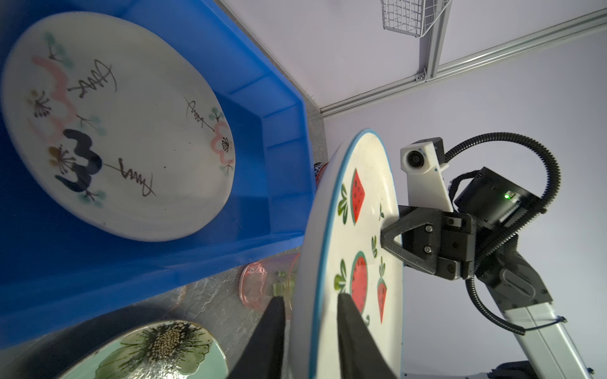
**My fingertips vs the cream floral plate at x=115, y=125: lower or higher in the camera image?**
lower

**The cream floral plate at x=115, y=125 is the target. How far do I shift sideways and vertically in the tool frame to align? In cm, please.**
16.9 left, 4.8 up

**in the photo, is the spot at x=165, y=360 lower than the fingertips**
yes

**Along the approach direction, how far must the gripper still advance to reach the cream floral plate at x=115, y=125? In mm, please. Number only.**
133

